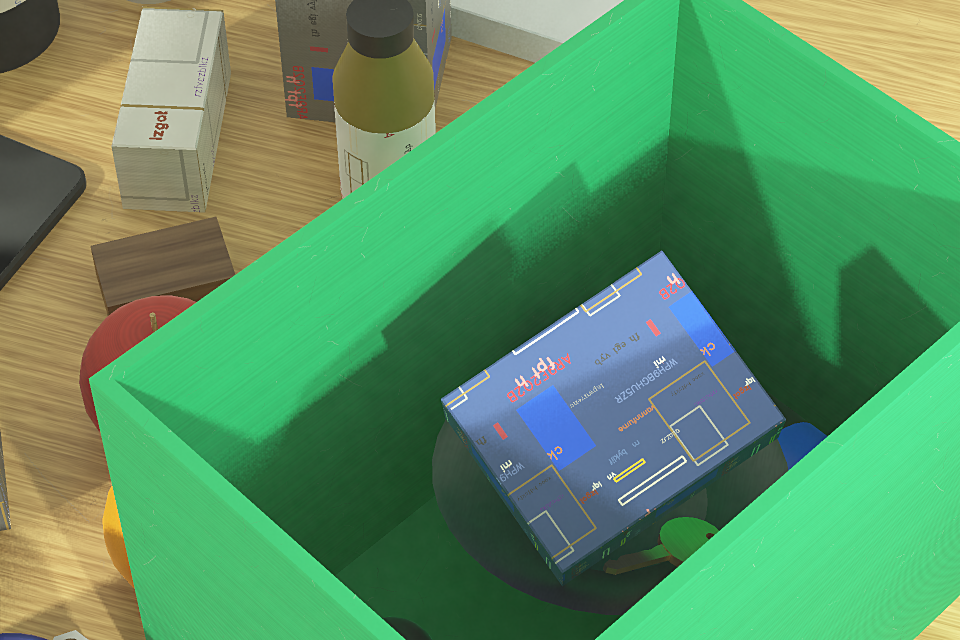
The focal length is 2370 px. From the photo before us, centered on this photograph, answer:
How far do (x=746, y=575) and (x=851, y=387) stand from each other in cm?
23.7

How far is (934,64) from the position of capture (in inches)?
47.92

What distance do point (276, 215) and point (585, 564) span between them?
0.343m

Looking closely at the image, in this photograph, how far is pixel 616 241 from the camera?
40.63 inches

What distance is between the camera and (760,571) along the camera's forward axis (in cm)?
80.5

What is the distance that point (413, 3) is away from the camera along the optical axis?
1121 millimetres

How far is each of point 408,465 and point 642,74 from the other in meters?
0.194

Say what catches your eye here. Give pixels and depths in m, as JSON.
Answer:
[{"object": "box", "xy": [172, 110], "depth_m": 1.136}, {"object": "key", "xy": [669, 547], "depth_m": 0.895}]

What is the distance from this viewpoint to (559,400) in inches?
34.28

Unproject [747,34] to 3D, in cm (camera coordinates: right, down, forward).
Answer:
(10.5, -11.2, 92.9)

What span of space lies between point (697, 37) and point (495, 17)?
0.886 ft

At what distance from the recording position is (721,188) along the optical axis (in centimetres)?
100.4

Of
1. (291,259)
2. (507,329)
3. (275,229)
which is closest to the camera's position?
(291,259)

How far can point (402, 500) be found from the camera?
1.025 metres

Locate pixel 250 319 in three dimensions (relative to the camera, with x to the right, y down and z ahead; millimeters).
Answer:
(-83, 0, 854)

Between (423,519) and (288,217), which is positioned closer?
(423,519)

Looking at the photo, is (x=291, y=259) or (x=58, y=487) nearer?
(x=291, y=259)

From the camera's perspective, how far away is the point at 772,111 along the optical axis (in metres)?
0.946
